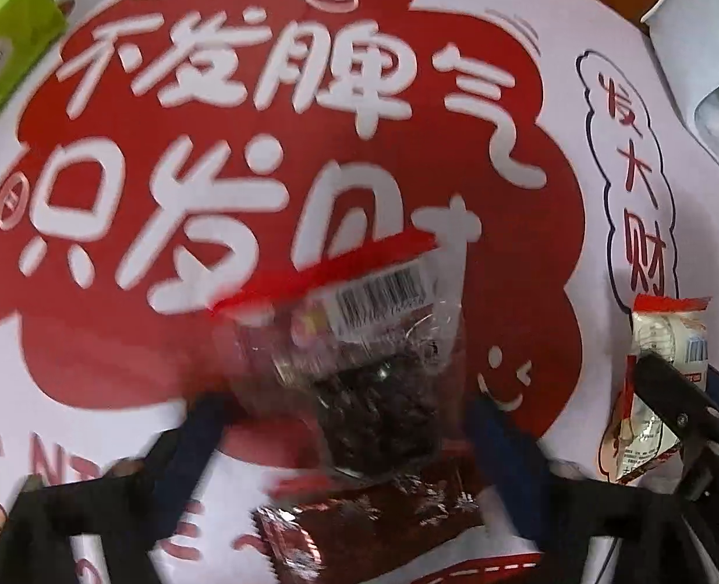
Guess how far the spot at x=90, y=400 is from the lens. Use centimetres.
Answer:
The camera is 10.8 cm from the spot at x=90, y=400.
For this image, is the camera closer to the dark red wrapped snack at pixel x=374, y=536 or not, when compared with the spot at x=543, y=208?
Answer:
yes
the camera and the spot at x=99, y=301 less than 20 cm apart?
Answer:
yes
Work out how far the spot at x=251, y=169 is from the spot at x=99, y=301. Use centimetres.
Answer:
Roughly 8.2 cm.
